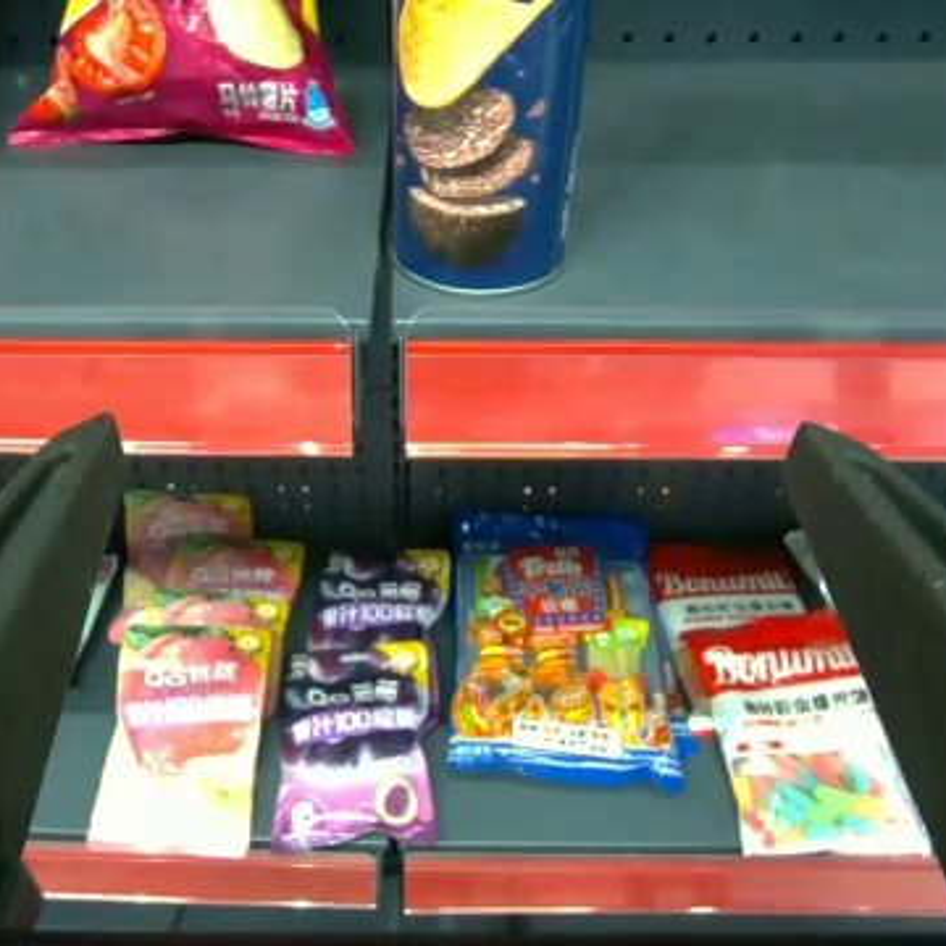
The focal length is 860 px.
From the image, the width of the candy packets @ <555, 645> is estimated at 16 centimetres.
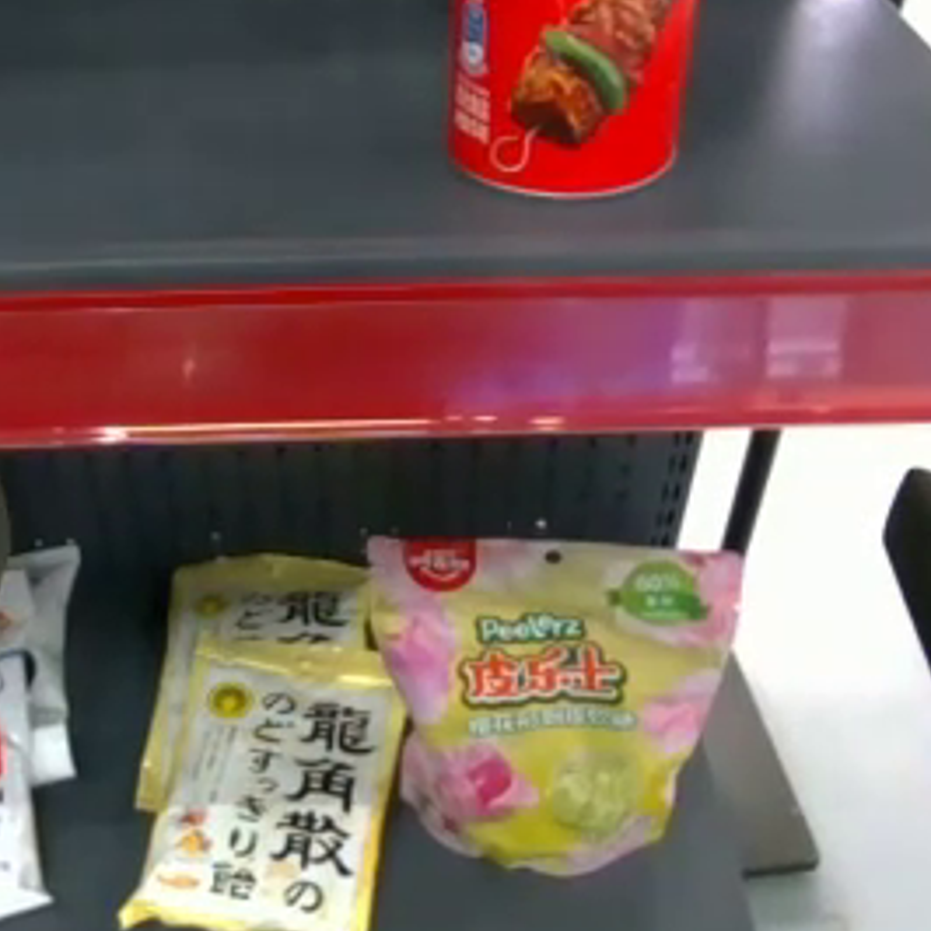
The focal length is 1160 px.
From the image, the width of the pale green pouch @ <586, 708> is estimated at 15 centimetres.
